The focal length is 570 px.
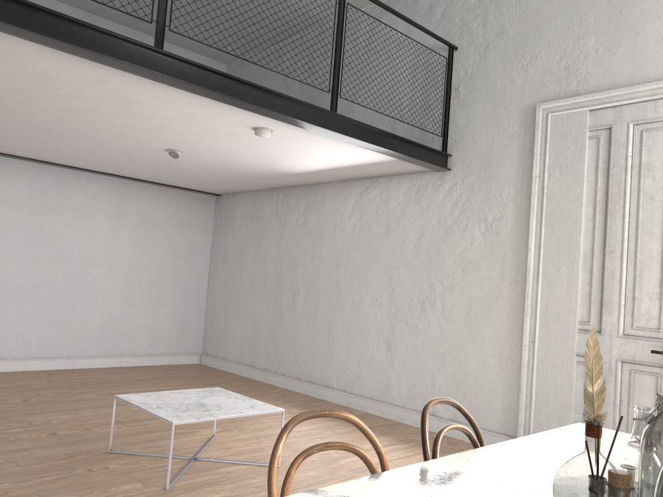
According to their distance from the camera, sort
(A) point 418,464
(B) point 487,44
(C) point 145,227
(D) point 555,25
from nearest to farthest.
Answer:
(A) point 418,464 < (D) point 555,25 < (B) point 487,44 < (C) point 145,227

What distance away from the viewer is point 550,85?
481 cm

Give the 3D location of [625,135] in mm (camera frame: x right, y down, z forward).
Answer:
(2228, -893, 4346)

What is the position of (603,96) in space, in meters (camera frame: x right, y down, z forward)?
(2.11, -1.22, 4.45)

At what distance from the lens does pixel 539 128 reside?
4812mm

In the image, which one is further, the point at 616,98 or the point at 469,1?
the point at 469,1

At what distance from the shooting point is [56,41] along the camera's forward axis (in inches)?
120

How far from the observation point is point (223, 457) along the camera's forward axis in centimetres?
408

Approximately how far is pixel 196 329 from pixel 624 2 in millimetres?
6468

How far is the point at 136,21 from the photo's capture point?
7344 mm

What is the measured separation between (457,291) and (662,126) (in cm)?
210

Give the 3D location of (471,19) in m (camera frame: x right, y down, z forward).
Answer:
(1.33, -2.22, 5.45)

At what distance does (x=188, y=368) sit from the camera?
25.5ft

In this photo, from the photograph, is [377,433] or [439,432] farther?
[377,433]

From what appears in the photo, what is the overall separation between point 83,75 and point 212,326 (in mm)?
5115

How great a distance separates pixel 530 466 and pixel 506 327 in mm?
3290

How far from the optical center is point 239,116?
4.22 meters

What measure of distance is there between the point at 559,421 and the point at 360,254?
262 cm

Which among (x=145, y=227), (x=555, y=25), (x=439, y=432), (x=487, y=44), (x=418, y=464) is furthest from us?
(x=145, y=227)

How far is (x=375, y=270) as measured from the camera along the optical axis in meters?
6.04

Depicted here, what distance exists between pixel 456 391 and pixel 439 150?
7.48 ft

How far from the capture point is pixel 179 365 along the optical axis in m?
7.95

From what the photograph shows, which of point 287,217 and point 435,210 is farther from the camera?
point 287,217
